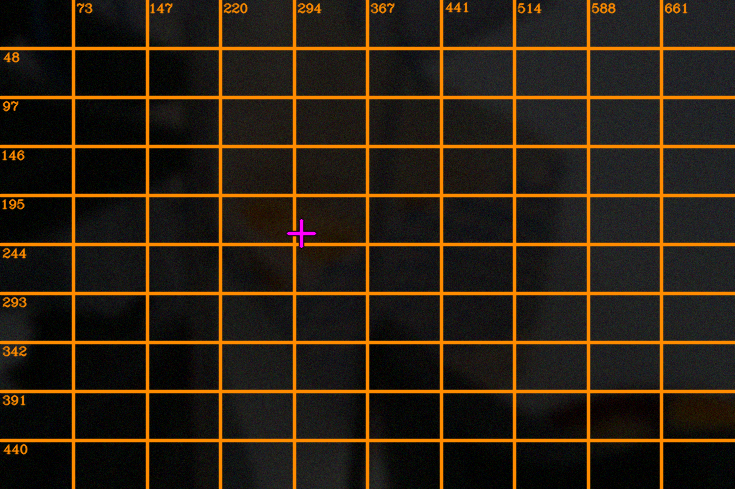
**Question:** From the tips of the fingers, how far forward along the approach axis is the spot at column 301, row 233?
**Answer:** 0.241 m

